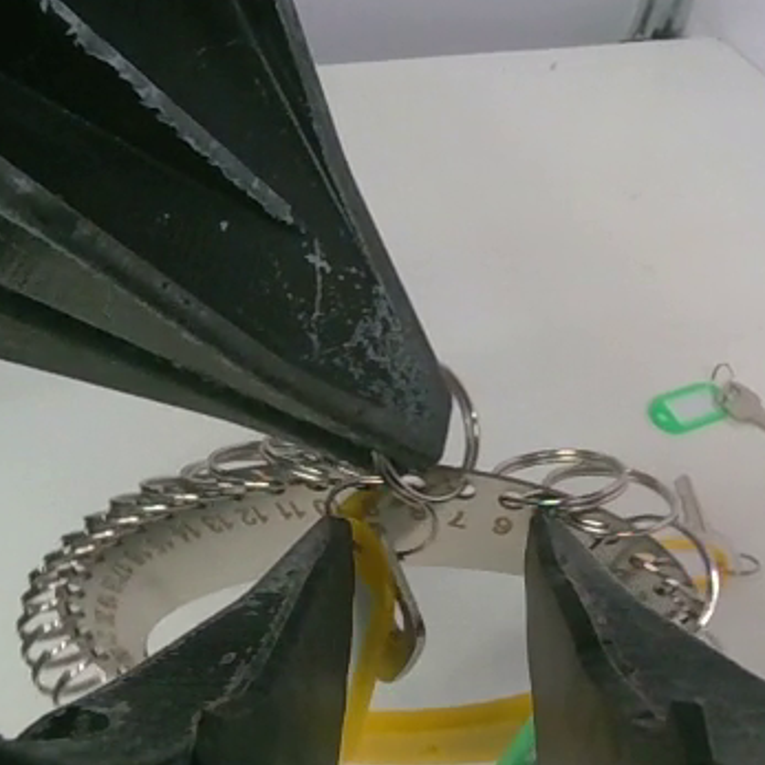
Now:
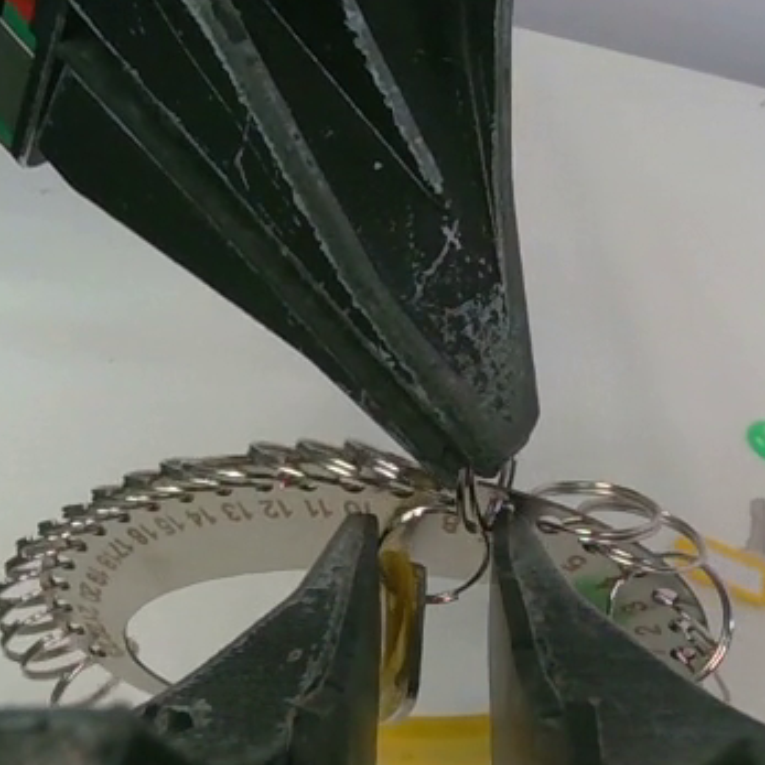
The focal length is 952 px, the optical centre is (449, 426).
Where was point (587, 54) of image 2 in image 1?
[369, 71]
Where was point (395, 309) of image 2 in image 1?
moved
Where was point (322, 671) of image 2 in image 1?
on the gripper
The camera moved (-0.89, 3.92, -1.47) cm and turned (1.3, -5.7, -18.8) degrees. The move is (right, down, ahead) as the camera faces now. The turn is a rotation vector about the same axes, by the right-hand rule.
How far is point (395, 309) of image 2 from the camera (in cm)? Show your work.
Same point in image 1: it moved, so can't triangulate
Estimated depth ≈ 12.3 cm
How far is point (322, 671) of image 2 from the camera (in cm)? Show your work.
Same point in image 1: it moves with the camera, so can't triangulate
Estimated depth ≈ 8.6 cm
